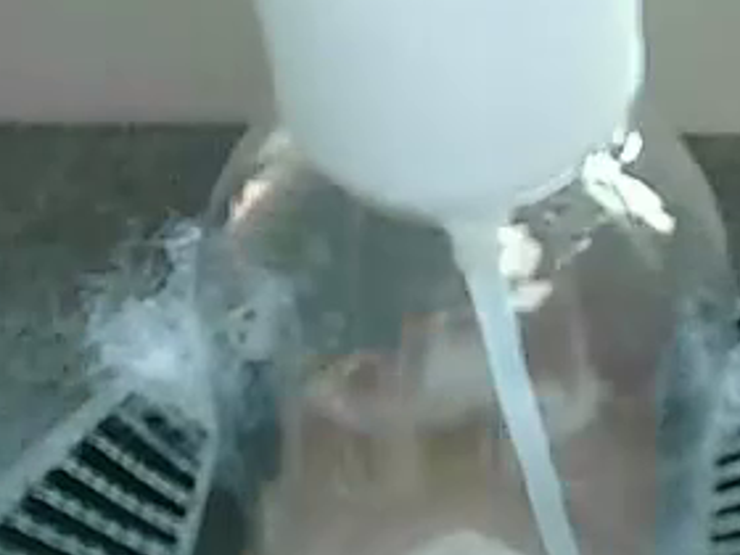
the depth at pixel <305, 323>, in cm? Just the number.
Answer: 10.0
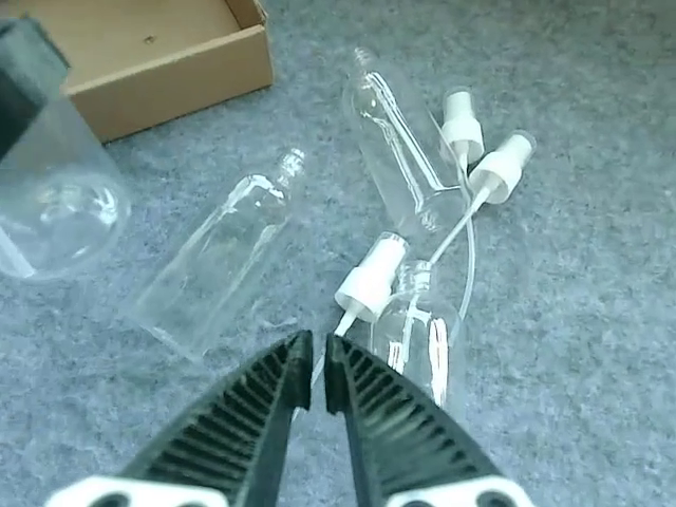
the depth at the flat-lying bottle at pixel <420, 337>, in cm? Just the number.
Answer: 22.6
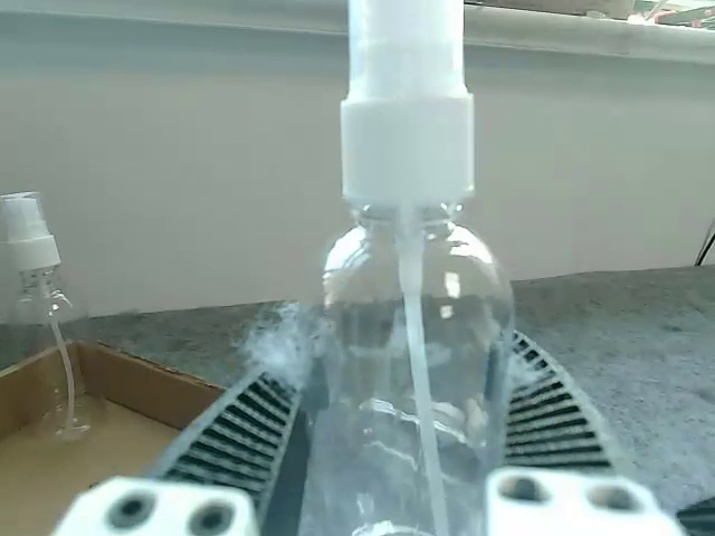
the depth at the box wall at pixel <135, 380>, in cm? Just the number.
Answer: 31.6
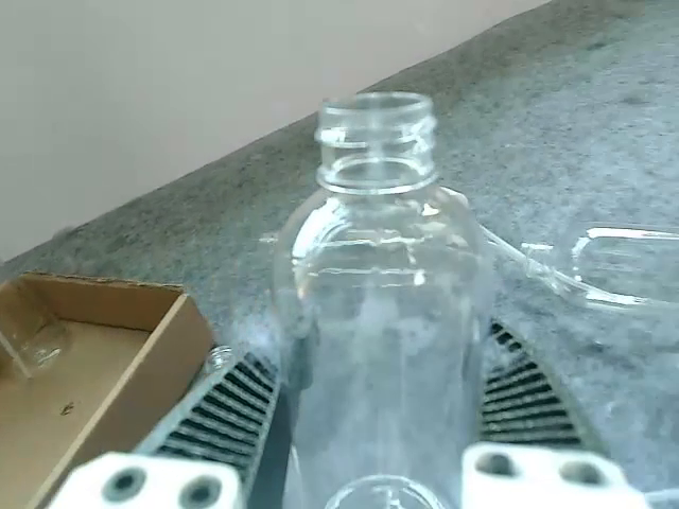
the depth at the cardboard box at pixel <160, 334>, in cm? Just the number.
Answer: 23.4
